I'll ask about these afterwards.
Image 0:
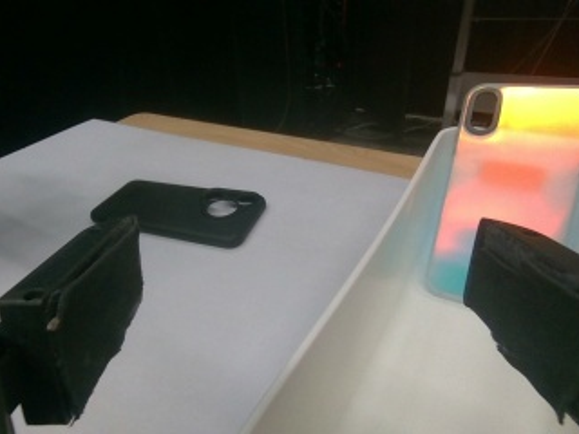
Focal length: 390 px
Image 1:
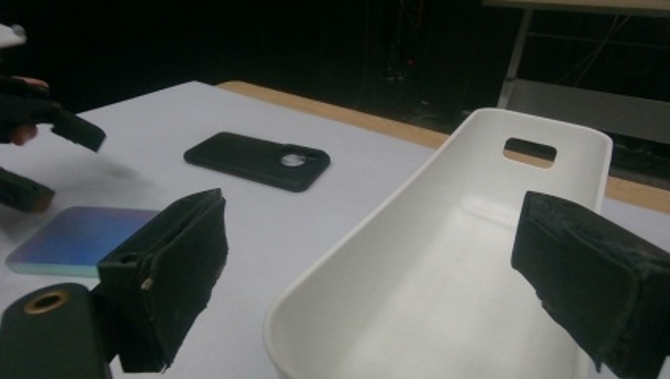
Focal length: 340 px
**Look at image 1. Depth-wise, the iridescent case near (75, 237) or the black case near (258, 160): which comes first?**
The iridescent case

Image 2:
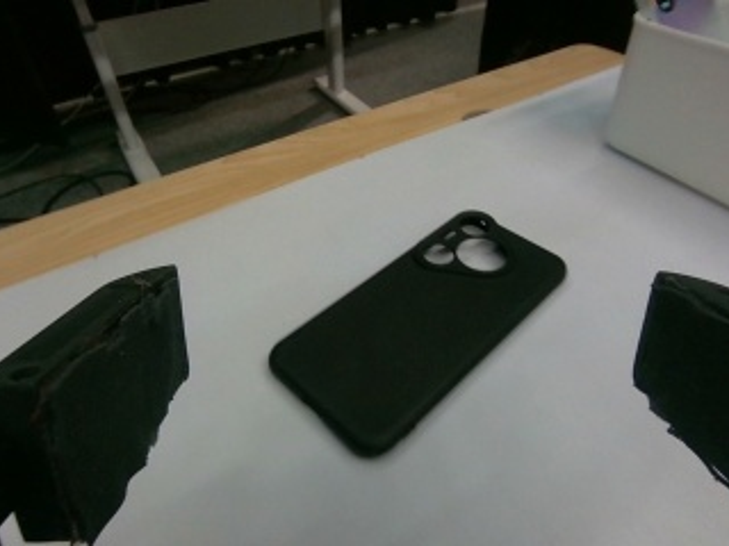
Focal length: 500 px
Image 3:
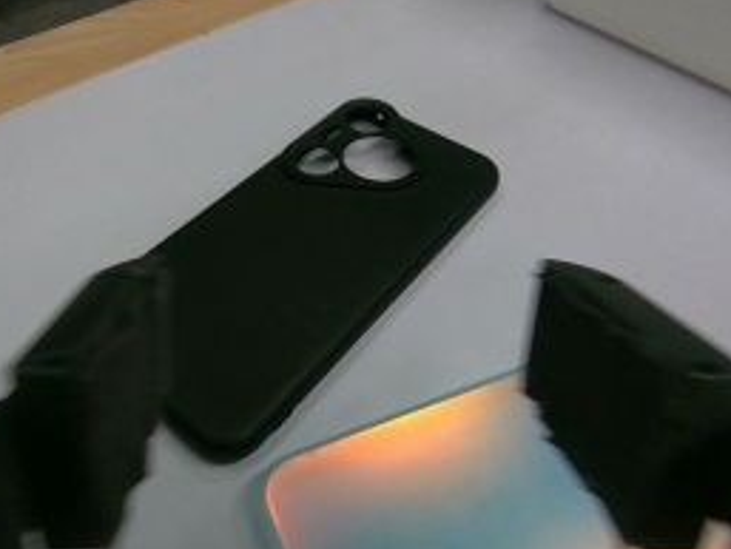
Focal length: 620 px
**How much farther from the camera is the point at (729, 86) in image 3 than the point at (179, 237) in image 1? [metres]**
0.246 meters

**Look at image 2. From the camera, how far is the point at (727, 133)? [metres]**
0.308 meters

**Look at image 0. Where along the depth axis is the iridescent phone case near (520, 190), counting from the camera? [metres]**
0.261 meters

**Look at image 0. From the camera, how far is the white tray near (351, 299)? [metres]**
0.165 meters

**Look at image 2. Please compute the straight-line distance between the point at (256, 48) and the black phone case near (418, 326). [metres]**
2.107 meters

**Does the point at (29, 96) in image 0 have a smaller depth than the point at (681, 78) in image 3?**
No

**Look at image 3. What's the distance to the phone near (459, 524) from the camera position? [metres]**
0.170 meters

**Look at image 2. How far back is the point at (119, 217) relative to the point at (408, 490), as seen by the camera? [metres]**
0.159 meters

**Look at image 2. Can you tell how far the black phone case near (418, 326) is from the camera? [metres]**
0.249 meters

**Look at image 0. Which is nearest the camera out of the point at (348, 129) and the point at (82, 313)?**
The point at (82, 313)

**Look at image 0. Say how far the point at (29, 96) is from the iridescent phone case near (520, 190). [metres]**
1.295 meters

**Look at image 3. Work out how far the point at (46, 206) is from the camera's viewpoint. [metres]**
0.232 meters

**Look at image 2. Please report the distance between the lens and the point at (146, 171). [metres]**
1.485 meters

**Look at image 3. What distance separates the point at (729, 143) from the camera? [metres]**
0.297 meters

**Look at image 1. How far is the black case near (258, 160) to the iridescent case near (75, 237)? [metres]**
0.184 meters

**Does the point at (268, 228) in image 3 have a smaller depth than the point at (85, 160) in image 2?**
Yes

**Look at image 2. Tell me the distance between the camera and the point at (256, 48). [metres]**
2.060 meters

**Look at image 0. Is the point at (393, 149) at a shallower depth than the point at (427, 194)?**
No

